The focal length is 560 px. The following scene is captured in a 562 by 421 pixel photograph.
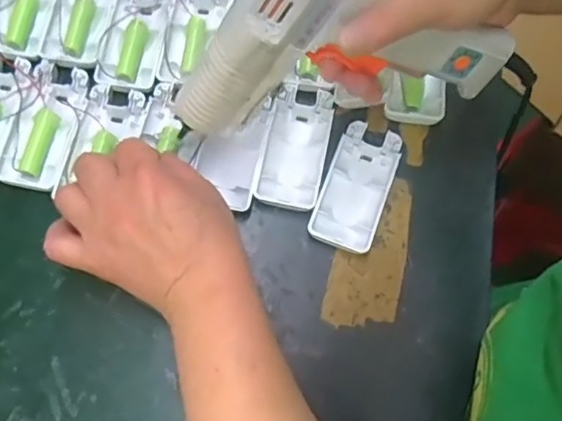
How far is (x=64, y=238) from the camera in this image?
33.5cm

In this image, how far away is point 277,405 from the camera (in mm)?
292

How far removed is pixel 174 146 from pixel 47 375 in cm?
17.5

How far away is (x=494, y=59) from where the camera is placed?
1.127ft

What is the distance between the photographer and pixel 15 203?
40.3 centimetres

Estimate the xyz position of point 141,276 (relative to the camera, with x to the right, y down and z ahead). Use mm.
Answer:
(-83, 39, 329)

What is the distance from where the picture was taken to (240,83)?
34.7cm

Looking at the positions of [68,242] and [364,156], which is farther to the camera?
[364,156]

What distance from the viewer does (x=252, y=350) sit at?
304 millimetres

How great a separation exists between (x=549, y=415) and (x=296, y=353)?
17.1 cm

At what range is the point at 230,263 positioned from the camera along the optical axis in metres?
0.33

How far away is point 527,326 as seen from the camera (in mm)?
282

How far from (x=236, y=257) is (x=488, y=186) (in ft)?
0.69

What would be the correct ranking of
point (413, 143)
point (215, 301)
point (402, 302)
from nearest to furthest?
point (215, 301)
point (402, 302)
point (413, 143)

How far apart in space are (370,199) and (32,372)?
25.6 cm

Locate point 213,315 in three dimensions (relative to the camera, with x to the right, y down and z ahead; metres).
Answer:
(-0.038, 0.058, 0.309)

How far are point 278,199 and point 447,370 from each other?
0.16 m

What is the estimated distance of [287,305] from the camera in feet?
1.26

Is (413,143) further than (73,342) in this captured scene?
Yes

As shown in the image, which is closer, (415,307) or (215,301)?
(215,301)

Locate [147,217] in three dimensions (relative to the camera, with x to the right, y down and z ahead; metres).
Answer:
(-0.076, 0.004, 0.318)

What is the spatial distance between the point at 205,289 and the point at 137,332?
9.2cm

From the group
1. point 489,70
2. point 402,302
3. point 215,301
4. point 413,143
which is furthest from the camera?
point 413,143
